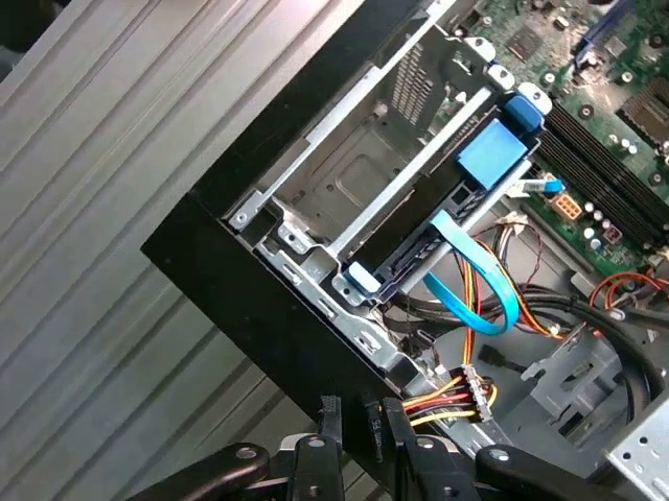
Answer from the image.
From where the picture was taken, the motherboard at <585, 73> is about 31.7 cm away.
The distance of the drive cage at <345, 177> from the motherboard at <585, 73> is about 20.3 cm.
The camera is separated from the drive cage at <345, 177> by 34.5 cm.
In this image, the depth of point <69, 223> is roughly 36.8 cm.
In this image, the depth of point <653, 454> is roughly 18.1 cm.
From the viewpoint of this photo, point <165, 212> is 36.3 cm away.
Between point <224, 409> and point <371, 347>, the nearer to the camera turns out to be point <371, 347>.
